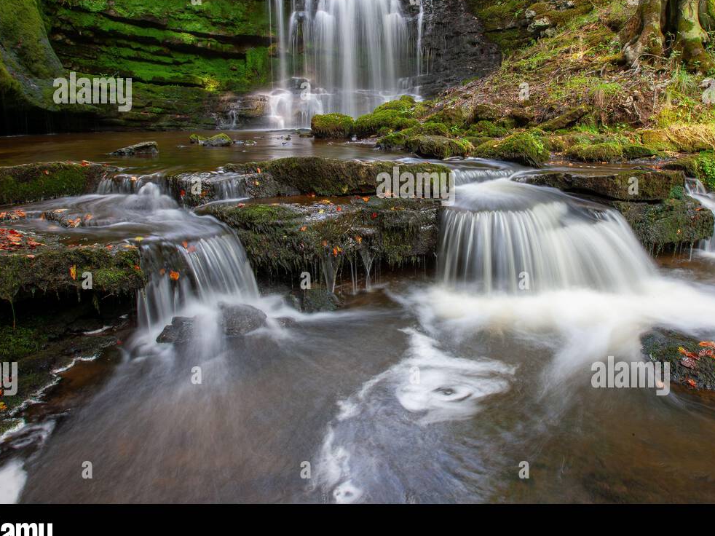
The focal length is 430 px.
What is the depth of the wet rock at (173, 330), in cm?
378.1
